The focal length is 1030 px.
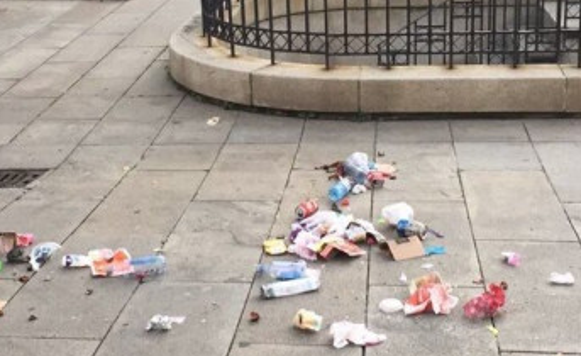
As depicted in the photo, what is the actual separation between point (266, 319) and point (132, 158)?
241 cm

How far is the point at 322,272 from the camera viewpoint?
191 inches

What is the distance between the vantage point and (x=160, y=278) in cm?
484

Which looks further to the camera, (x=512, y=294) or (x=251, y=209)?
(x=251, y=209)

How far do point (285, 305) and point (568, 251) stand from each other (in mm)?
1443

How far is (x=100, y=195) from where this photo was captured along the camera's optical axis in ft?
19.4

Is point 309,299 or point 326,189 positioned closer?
point 309,299

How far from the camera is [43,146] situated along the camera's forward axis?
269 inches

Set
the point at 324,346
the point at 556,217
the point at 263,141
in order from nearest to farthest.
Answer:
the point at 324,346
the point at 556,217
the point at 263,141

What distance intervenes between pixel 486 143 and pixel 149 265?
2.64 m

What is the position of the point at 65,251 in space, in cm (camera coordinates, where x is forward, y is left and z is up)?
(516, 112, -37)

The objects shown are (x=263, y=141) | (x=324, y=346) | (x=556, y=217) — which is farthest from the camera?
(x=263, y=141)

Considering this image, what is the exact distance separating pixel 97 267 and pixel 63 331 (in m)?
0.59

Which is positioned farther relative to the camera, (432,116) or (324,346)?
(432,116)

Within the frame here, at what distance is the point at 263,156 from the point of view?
21.3ft

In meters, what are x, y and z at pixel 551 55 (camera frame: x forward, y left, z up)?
(7.55, -1.91, 0.90)

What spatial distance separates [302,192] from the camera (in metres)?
5.85

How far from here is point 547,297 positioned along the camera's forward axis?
14.8 ft

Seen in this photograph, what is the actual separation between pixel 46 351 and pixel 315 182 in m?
2.23

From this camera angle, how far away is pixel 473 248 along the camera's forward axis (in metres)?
5.03

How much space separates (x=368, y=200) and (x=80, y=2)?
7236 mm

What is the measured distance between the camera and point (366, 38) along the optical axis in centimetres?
730

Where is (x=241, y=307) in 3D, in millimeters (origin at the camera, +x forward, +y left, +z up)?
(4533, 215, -565)
